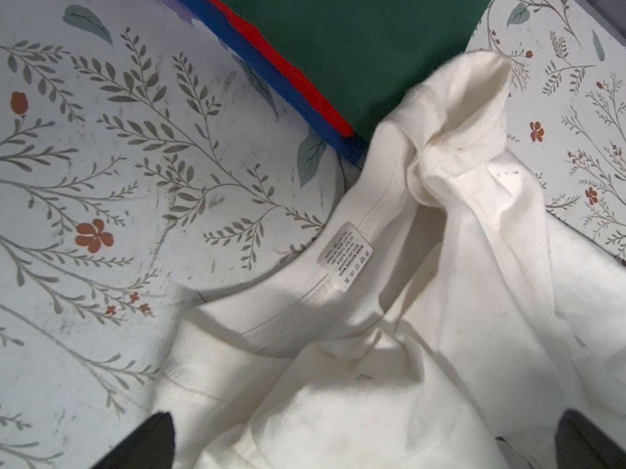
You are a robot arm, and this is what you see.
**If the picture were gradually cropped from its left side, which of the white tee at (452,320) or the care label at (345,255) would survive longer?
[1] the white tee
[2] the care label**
[1] the white tee

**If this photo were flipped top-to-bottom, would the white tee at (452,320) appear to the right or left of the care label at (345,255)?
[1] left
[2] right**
[2] right

